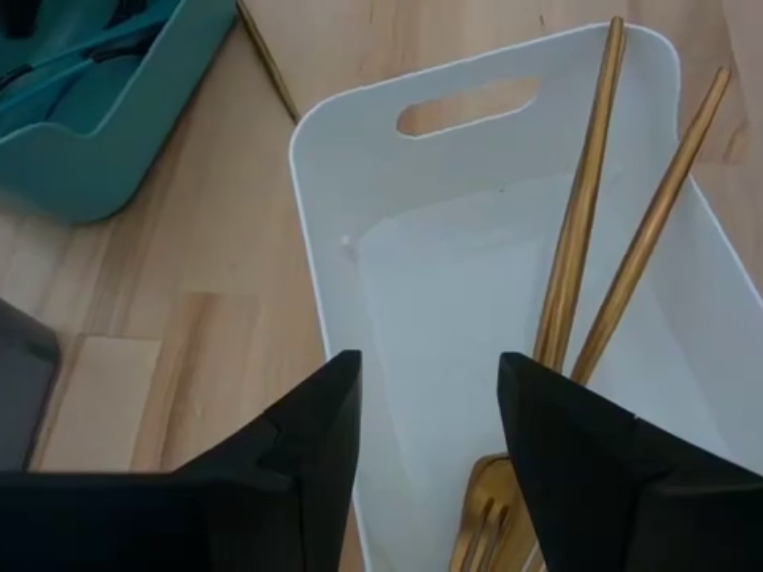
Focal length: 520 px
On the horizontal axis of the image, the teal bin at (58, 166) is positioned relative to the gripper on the left.
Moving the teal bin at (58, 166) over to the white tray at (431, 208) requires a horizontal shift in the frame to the right.
